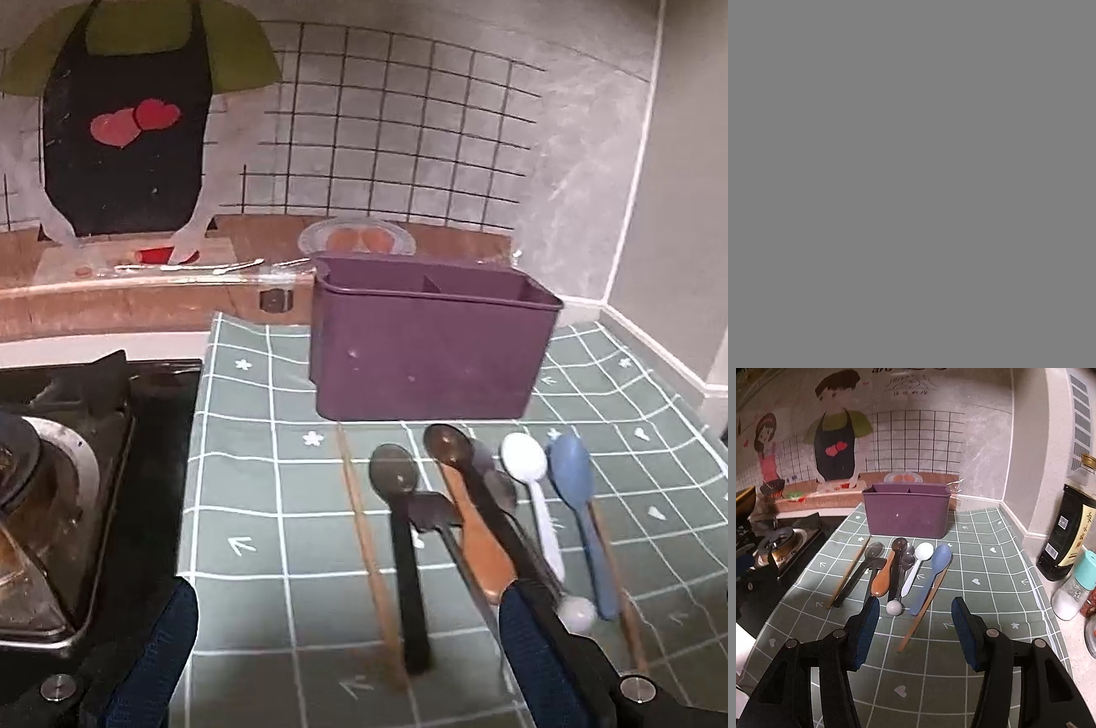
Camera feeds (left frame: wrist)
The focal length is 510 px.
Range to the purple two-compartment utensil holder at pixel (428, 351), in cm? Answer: Approximately 37.1 centimeters.
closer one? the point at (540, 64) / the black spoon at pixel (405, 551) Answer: The black spoon at pixel (405, 551) is closer.
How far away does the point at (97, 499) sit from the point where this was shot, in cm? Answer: Close to 26.5 centimeters.
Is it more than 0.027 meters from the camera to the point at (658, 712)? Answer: yep
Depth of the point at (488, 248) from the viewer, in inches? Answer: Estimated at 21.2 inches.
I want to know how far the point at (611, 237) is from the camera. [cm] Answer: The camera is 55.6 centimeters from the point at (611, 237).
